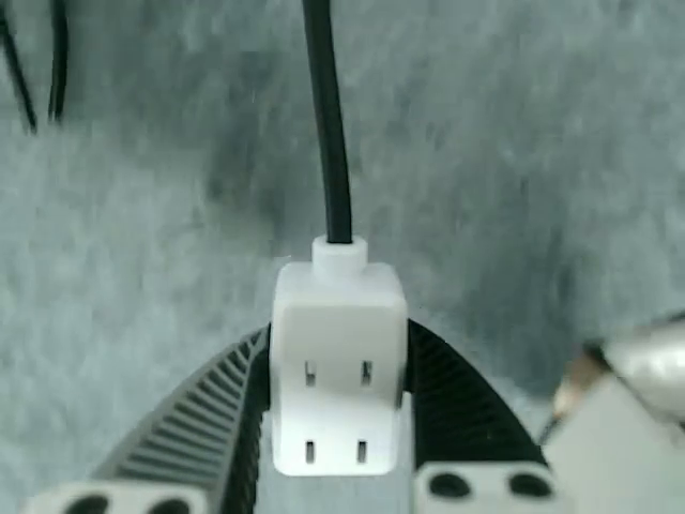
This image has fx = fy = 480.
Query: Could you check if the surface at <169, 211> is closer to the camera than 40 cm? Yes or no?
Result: yes
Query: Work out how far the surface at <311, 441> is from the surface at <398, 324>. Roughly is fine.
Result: Roughly 4 cm.
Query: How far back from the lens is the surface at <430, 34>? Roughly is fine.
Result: Depth: 16 cm.
